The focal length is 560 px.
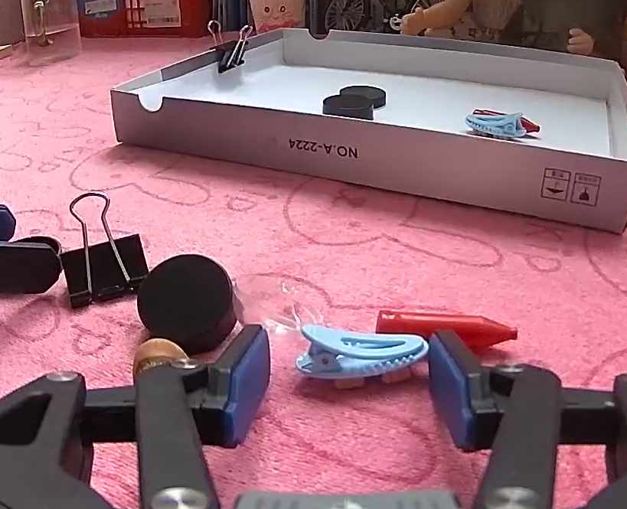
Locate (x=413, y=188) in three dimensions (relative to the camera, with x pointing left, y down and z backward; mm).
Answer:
(-48, -31, -270)

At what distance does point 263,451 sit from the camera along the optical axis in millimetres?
151

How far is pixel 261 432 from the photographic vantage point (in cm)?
15.7

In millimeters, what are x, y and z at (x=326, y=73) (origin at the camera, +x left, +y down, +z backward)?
(-10, -155, -471)

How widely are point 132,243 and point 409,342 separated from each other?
11.6 cm

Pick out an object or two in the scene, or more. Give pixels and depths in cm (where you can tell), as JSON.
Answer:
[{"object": "light blue hair clip", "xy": [360, 354], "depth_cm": 16.1}, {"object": "red clip", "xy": [444, 325]}, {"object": "binder clip", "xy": [233, 48], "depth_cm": 42.8}]

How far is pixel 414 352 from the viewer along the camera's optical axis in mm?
162

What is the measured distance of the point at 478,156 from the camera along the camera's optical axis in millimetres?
247

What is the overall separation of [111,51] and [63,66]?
0.076 meters

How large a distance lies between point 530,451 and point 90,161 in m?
0.319

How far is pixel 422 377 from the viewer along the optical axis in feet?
0.551

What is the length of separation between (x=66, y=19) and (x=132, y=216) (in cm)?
47.4

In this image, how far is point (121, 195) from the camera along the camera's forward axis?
0.933ft

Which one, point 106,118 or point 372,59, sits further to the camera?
point 372,59

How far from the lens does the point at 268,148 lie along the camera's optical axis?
29.5cm

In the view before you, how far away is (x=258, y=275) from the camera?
222 millimetres

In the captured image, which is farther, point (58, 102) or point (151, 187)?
point (58, 102)
